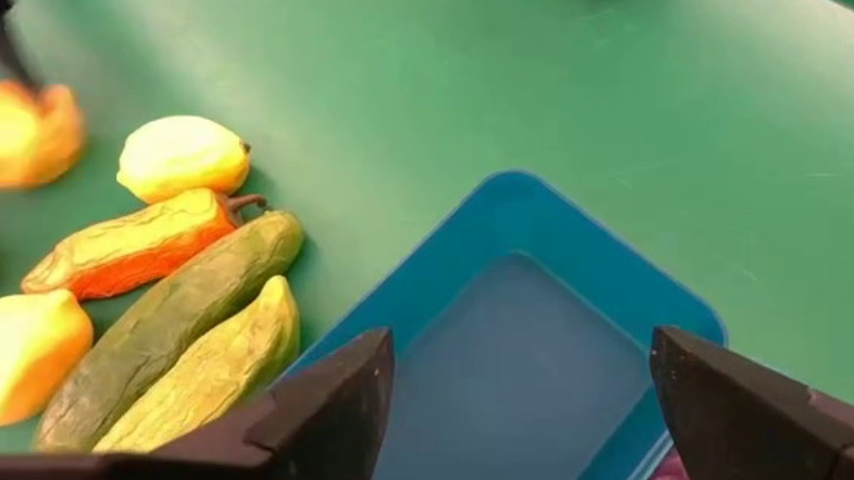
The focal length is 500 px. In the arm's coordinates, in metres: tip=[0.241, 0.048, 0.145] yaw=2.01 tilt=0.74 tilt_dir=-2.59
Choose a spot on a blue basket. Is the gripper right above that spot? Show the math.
Blue basket: pixel (522, 368)
Spot straight below the gripper: (534, 408)
Error right in the image ≈ -0.007 m
Error up in the image ≈ 0.021 m
Image right, in the arm's axes = (cos(yaw), sin(yaw)) = (cos(2.01), sin(2.01)) = (-0.425, 0.905)
Image up, in the arm's axes = (-sin(yaw), cos(yaw)) = (-0.905, -0.425)
Move = error right × image right + error up × image up = -0.007 × (-0.425, 0.905) + 0.021 × (-0.905, -0.425) = (-0.016, -0.015) m
Goal = tip + move = (0.241, 0.048) + (-0.016, -0.015) = (0.225, 0.033) m
Length of the move = √((-0.016)² + (-0.015)²) = 0.022 m
Lined up (within 0.02 m)? 0.022 ≥ 0.02, so no
